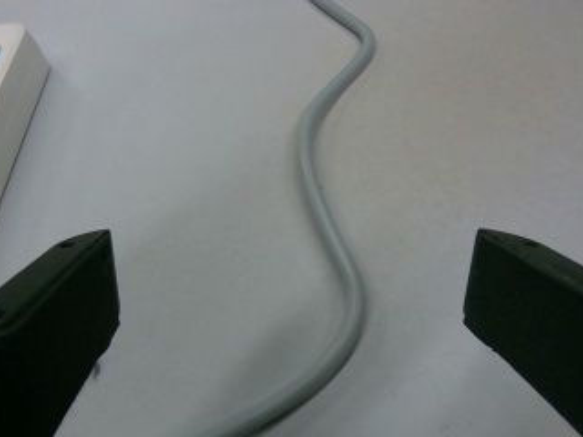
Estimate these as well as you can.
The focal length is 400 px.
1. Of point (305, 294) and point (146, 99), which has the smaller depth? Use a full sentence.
Between point (146, 99) and point (305, 294), the nearer to the camera turns out to be point (305, 294).
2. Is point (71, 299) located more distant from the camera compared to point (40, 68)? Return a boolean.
False
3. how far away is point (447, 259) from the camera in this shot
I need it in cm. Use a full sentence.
From the lens, point (447, 259) is about 17.2 centimetres away.
